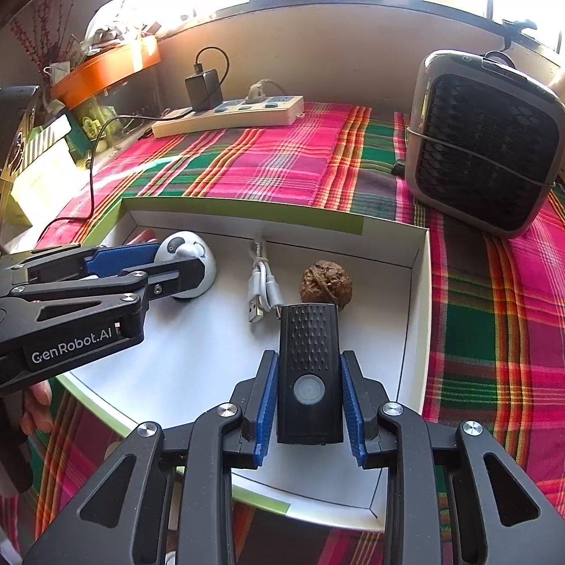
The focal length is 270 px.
Input: If the camera moved only as far as the round button seen at (309,389) is away, would it still fall short of the power strip?
Output: yes
Input: If the true camera distance of the power strip were mistakenly recorded as the distance of the round button seen at (309,389), would the recorded value for the round button seen at (309,389) be too low or too high?
Output: too high
